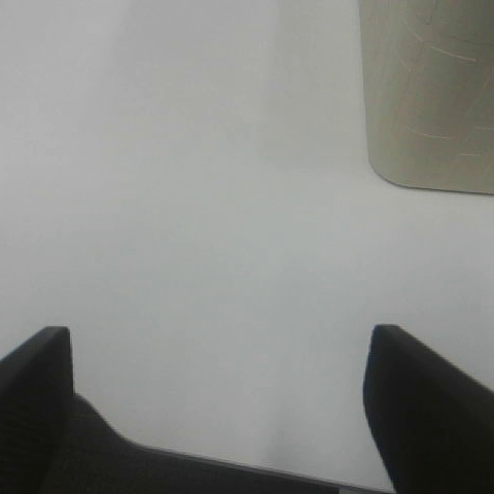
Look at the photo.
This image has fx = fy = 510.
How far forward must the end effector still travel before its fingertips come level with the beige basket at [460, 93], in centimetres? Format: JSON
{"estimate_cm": 21.2}

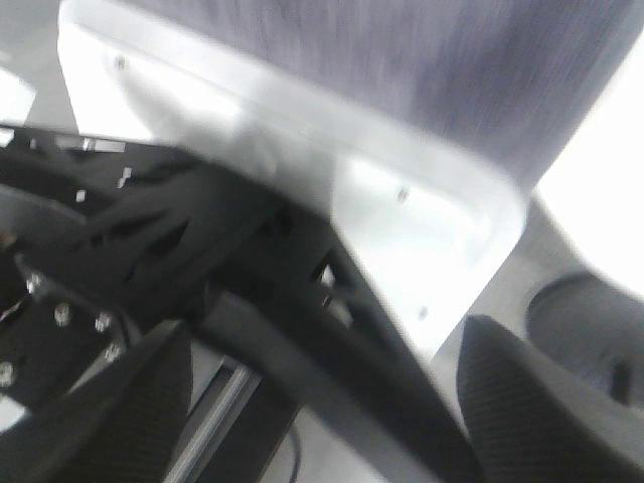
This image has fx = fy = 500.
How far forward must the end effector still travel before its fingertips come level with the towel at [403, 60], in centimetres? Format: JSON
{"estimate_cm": 5.6}

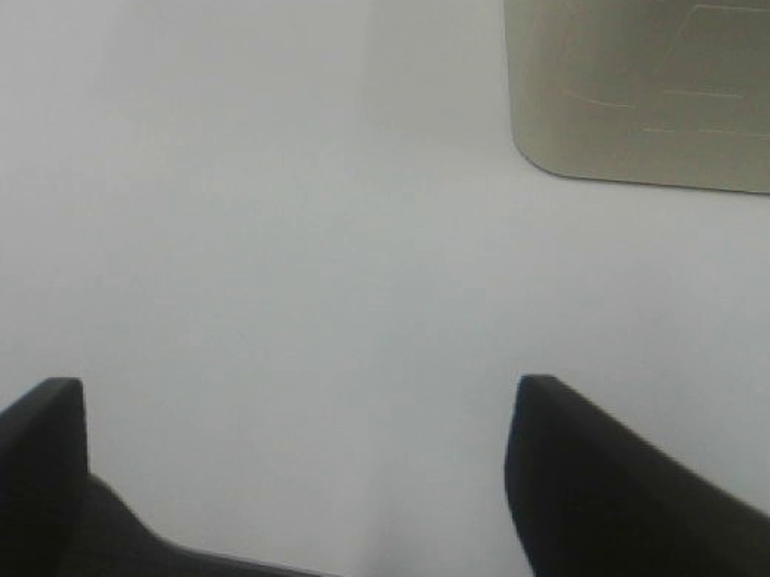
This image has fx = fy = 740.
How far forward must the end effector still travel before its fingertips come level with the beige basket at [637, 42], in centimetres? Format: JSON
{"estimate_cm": 21.3}

